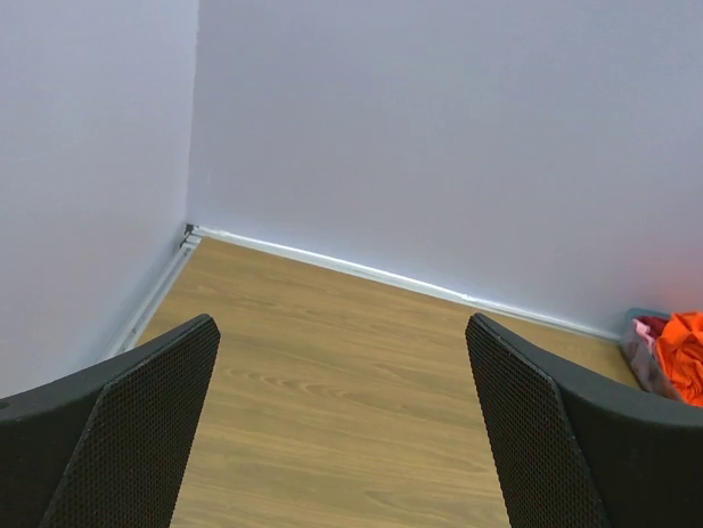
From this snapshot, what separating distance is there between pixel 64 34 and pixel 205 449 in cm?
46.6

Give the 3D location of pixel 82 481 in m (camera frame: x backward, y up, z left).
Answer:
(-0.079, -0.039, 0.048)

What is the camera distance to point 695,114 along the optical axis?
738 millimetres

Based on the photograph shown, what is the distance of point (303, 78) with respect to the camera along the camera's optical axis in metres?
0.740

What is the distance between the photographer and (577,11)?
26.05 inches

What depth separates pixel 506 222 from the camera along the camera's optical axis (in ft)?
2.879

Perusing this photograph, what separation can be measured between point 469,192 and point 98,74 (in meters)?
0.619

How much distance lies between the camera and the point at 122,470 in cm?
9.1

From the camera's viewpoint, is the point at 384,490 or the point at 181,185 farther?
the point at 181,185

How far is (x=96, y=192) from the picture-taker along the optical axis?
531 millimetres

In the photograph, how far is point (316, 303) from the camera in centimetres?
82.1

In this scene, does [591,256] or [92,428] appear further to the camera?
[591,256]

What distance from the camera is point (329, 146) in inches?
31.72

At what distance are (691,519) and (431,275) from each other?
3.006ft

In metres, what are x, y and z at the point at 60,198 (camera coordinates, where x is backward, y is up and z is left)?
(-0.462, 0.067, 0.300)

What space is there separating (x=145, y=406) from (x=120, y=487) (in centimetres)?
1.7

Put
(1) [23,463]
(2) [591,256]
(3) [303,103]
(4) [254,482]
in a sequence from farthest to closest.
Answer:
(2) [591,256], (3) [303,103], (4) [254,482], (1) [23,463]

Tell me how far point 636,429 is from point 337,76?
29.72 inches

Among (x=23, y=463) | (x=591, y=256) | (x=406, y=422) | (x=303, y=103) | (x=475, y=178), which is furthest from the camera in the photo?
(x=591, y=256)

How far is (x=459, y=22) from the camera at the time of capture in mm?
680

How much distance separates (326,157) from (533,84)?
0.370 m

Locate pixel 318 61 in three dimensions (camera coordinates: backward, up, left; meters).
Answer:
(-0.723, 0.328, 0.053)

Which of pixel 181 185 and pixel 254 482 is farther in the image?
pixel 181 185
